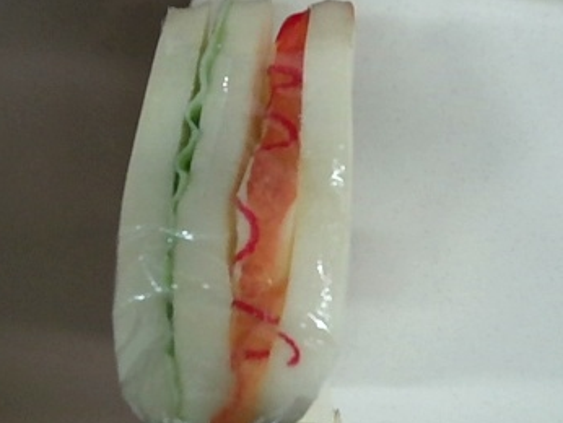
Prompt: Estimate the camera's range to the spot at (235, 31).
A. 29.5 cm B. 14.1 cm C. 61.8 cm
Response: B

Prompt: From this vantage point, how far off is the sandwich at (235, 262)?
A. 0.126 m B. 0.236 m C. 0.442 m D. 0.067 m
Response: A

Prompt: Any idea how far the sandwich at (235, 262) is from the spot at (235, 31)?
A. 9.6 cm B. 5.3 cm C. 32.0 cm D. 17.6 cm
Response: B

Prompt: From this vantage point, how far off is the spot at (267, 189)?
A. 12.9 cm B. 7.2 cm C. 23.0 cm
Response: A

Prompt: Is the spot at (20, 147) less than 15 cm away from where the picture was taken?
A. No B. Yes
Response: A

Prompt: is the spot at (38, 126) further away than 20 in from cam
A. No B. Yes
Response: A

